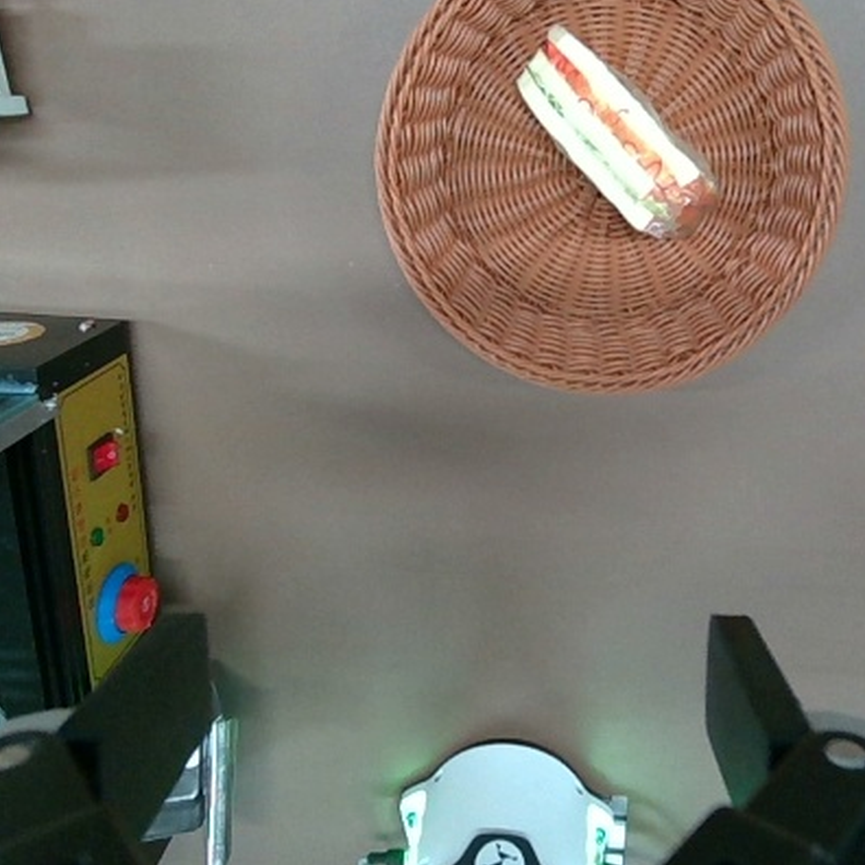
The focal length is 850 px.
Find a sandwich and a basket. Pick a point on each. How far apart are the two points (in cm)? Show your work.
Sandwich: pixel (612, 134), depth ≈ 47.9 cm
Basket: pixel (479, 280), depth ≈ 59.3 cm
Difference across the image ≈ 10.9 cm
Depth difference = 59.3 - 47.9 = 11.4 cm
Total distance = √(difference across the image² + depth difference²) = √(10.9² + 11.4²) = 15.8 cm
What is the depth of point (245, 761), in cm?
76.2
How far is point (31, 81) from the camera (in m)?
0.59
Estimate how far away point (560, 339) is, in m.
0.59
